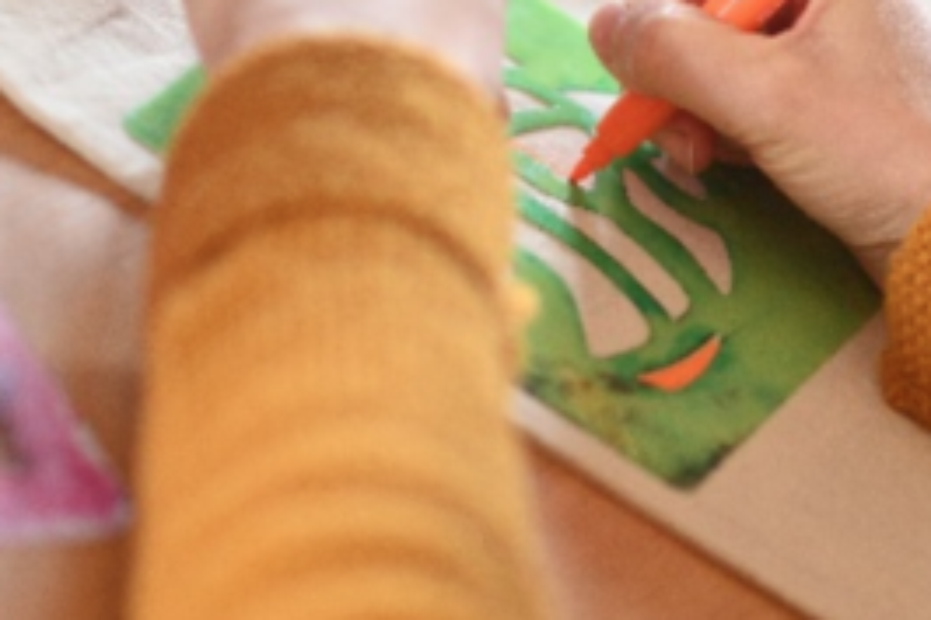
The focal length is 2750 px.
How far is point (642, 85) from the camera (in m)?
0.788
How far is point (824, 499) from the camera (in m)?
0.738
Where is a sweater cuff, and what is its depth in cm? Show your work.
Pixel: (337, 155)
Edge pixels: (169, 159), (505, 148)
Size in pixels = √((505 − 169)² + (159 − 148)²) = 336 px
Real size ≈ 8.0 cm
Distance from the camera = focal length × real size / size in pixels = 2750 × 8.0 / 336 = 65.5 cm
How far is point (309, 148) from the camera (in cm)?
64.6
